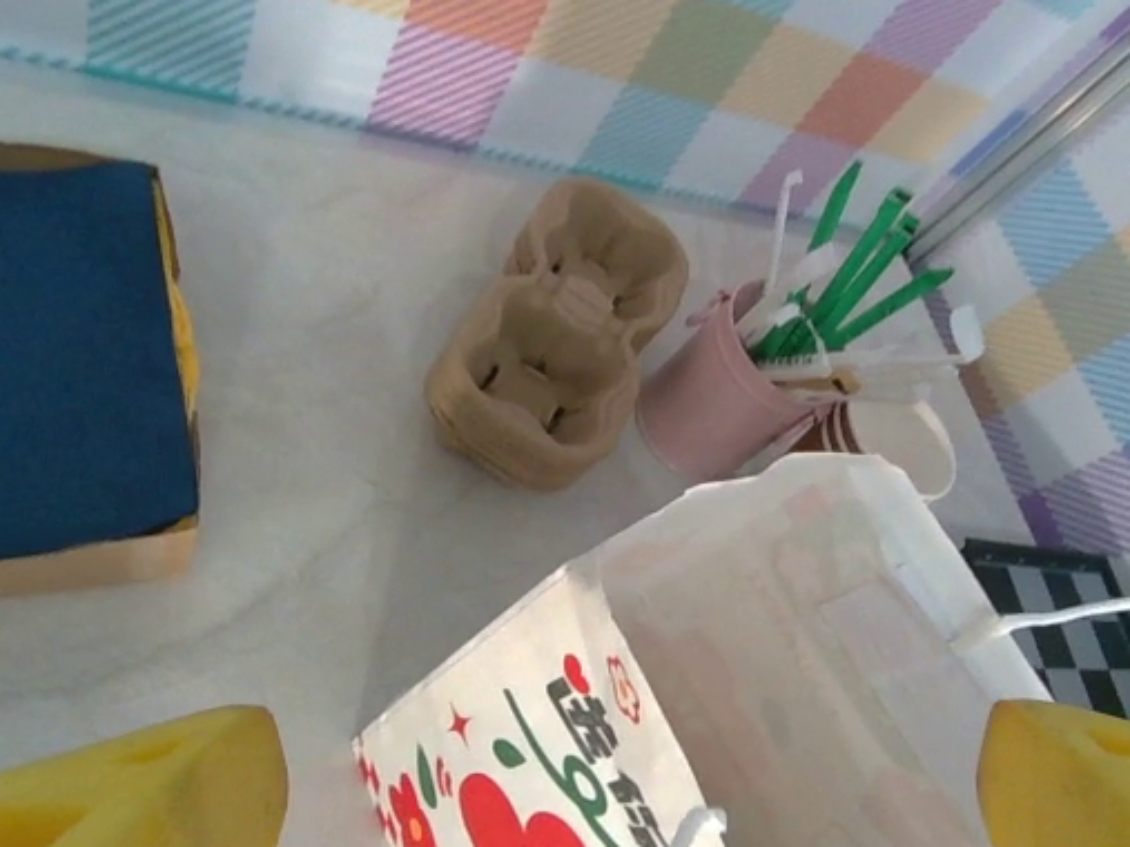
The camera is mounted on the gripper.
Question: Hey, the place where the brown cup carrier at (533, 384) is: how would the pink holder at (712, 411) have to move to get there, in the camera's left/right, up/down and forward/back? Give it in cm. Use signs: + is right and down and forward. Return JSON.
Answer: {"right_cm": -10.9, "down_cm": -1.6, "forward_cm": -3.2}

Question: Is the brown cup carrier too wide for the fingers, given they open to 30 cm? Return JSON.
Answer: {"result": false}

